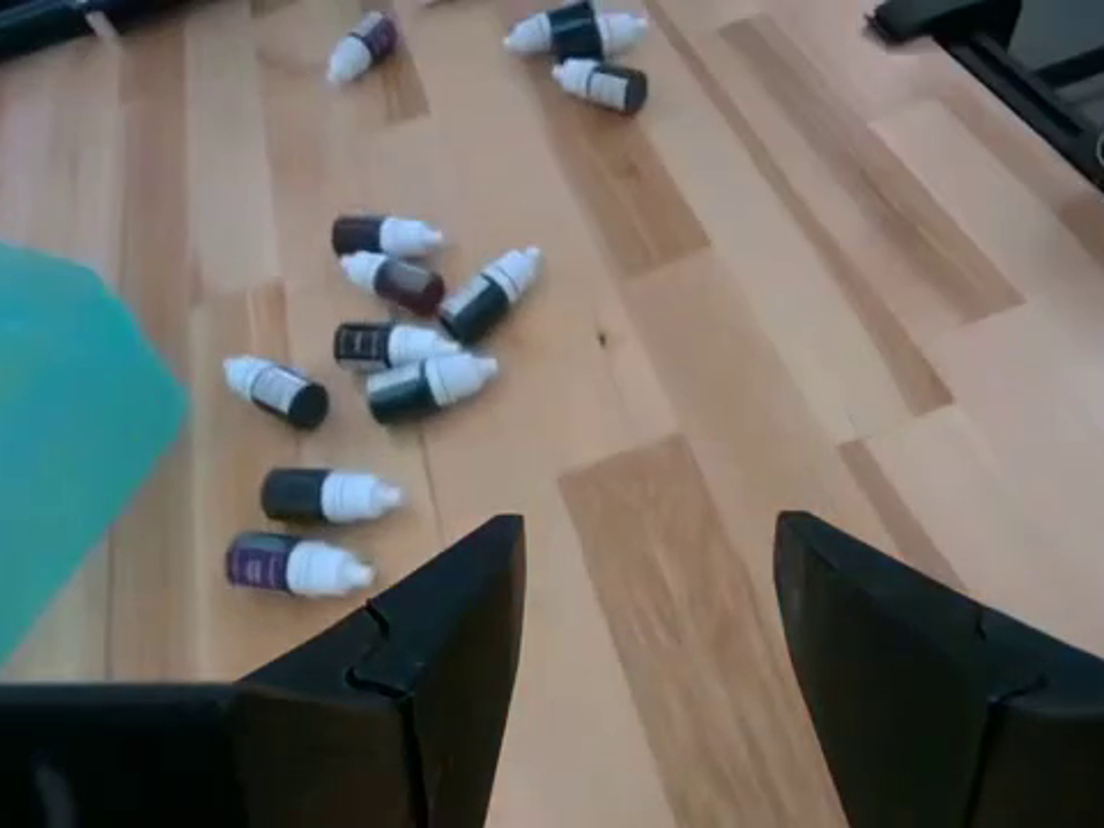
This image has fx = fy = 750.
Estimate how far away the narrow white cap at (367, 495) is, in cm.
24.1
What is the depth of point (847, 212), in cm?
29.8
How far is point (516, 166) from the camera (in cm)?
34.6
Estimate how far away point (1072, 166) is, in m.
0.29
